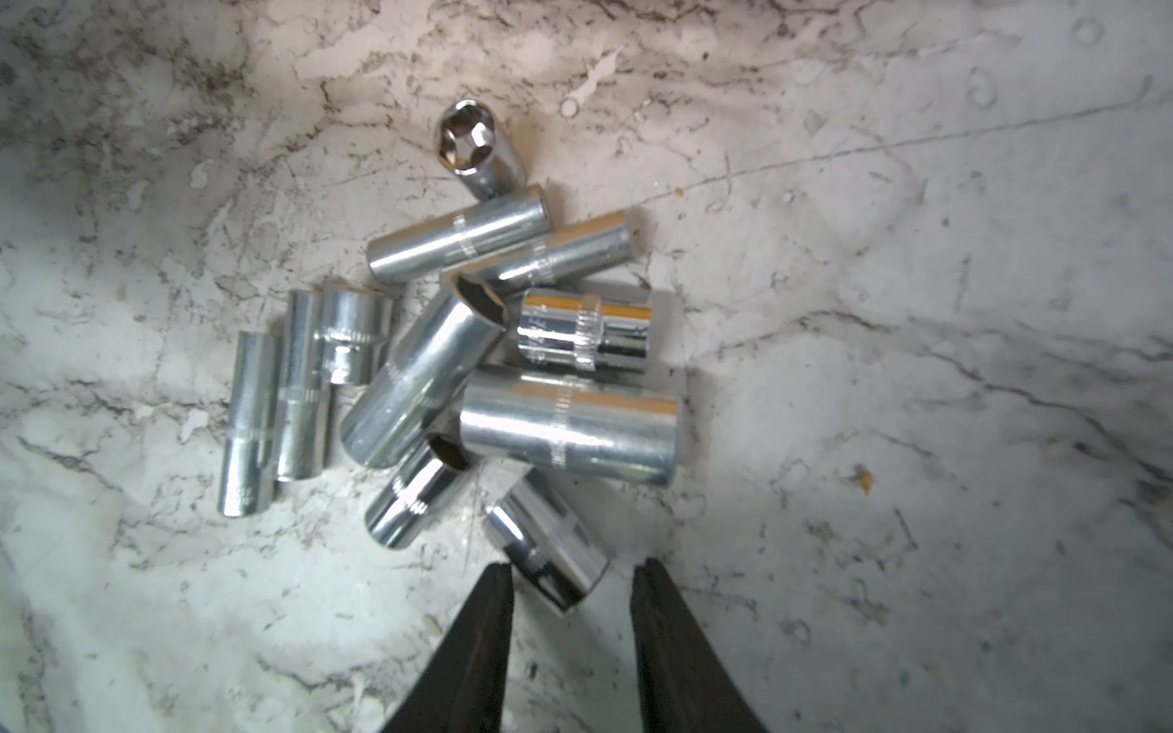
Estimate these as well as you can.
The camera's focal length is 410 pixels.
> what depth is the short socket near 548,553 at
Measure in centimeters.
9.4 cm.
